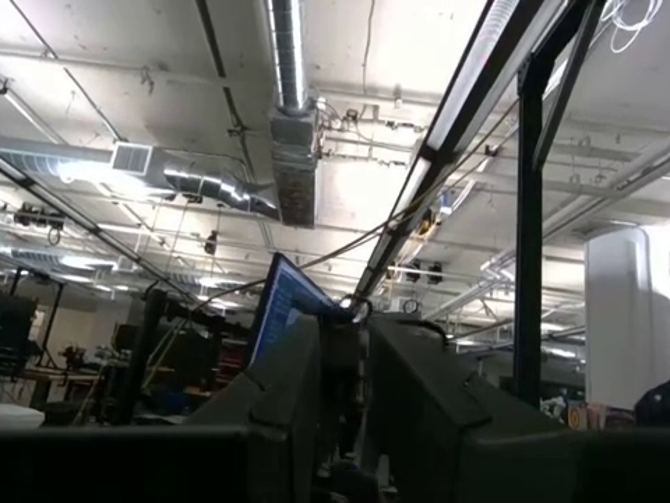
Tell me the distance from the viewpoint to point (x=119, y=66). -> Point (x=119, y=66) sits about 299.9 centimetres away.
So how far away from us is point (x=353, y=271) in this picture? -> Depth: 564.4 centimetres.
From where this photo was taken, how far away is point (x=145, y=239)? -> Point (x=145, y=239) sits about 557.3 centimetres away.
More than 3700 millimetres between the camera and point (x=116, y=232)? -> Yes
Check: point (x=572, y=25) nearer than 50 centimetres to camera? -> No
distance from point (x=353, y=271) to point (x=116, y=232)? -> 298.9 centimetres
